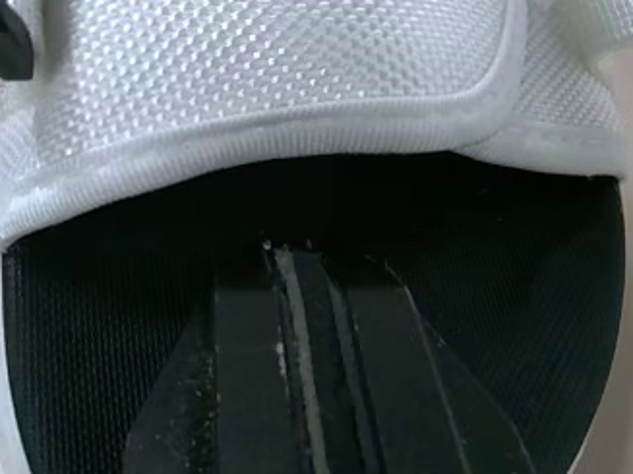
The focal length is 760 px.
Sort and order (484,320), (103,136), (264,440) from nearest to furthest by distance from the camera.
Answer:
1. (264,440)
2. (103,136)
3. (484,320)

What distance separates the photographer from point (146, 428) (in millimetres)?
66

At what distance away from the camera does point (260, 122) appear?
0.267 ft

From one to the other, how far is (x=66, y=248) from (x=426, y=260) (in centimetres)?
5.0

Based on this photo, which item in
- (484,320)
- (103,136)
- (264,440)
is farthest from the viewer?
(484,320)

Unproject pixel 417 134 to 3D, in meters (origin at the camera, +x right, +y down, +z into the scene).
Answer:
(0.012, -0.012, 0.090)

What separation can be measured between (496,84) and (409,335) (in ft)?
0.141

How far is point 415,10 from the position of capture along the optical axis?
95mm

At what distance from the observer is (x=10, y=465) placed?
93 mm

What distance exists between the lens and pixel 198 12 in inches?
3.33

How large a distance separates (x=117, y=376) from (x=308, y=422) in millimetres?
37

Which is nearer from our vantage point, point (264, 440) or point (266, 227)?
point (264, 440)

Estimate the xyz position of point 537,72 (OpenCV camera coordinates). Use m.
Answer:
(0.033, -0.025, 0.116)

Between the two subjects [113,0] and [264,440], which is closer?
[264,440]

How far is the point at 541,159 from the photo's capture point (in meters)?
0.114

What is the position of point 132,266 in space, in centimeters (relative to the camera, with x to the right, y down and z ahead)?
(-2.4, 0.4, 9.5)

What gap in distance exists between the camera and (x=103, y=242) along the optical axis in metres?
0.095

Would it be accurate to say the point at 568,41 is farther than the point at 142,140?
Yes

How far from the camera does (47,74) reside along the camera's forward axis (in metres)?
0.086

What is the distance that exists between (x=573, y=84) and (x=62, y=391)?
0.289 ft

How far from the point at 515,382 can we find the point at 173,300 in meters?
0.050

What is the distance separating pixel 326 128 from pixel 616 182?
6.3 cm

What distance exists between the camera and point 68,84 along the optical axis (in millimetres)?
84
